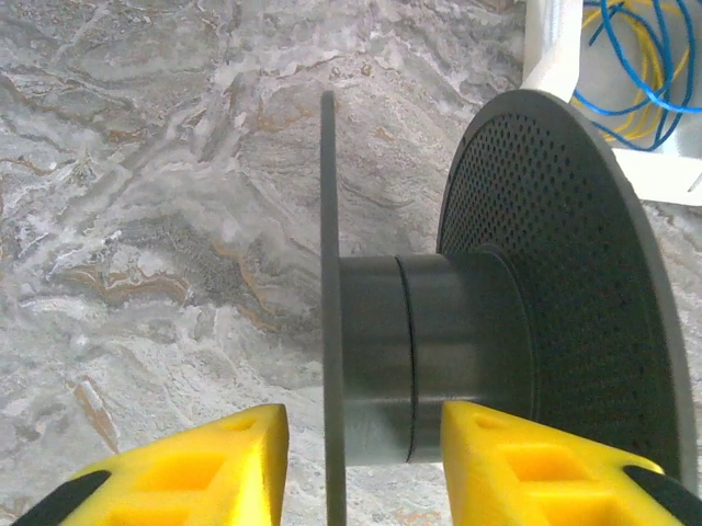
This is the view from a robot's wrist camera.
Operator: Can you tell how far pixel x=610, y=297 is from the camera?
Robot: 0.085 metres
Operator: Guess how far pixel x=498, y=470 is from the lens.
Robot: 0.063 metres
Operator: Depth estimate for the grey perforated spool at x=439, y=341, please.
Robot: 0.115 metres
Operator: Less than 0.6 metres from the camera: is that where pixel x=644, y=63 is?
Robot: yes
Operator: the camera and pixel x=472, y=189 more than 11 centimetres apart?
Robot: yes
